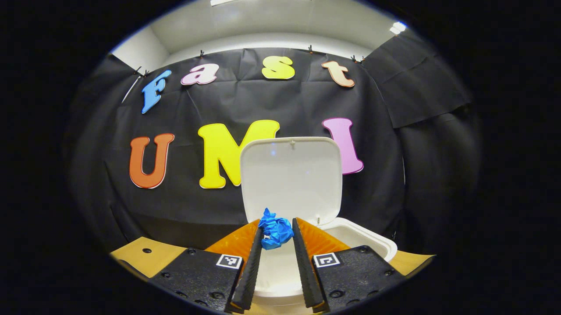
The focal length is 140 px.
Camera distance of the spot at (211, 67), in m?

Around 0.558 meters.

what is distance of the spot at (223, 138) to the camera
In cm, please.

Around 52.2 centimeters.

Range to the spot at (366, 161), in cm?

Around 57.9 centimeters.

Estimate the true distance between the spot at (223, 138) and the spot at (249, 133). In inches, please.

Around 4.2 inches.

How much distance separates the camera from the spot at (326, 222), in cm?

Around 23.6 centimeters.

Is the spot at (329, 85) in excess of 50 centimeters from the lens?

Yes.

